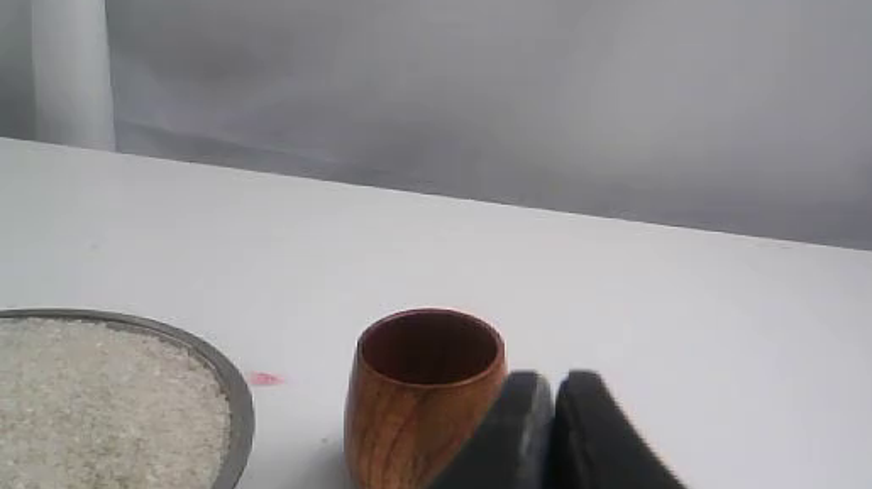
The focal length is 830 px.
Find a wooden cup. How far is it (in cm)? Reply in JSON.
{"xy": [430, 369], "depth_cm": 41.1}
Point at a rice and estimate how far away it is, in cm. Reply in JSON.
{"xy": [114, 418], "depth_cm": 38.1}
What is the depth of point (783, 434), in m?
0.475
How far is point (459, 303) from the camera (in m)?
0.570
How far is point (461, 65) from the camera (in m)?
0.815
